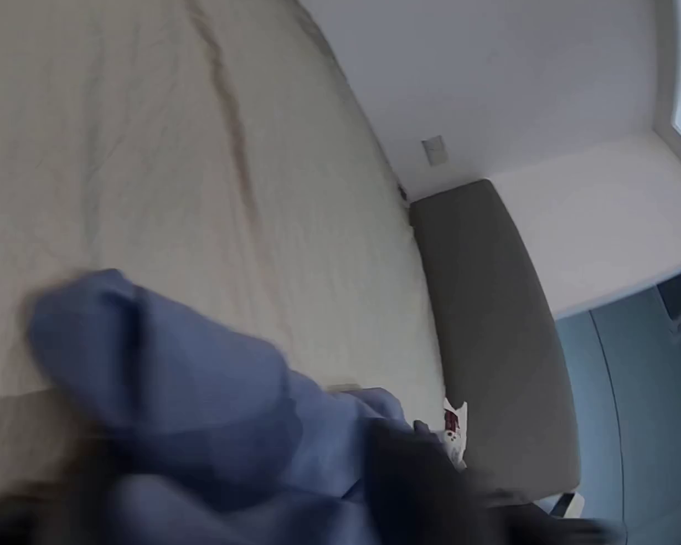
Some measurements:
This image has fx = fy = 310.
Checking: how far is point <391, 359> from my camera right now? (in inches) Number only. 16.4
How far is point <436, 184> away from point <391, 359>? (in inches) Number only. 58.2
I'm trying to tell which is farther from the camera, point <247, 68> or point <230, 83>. point <247, 68>
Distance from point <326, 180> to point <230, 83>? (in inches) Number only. 6.7
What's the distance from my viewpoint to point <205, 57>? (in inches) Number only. 6.7
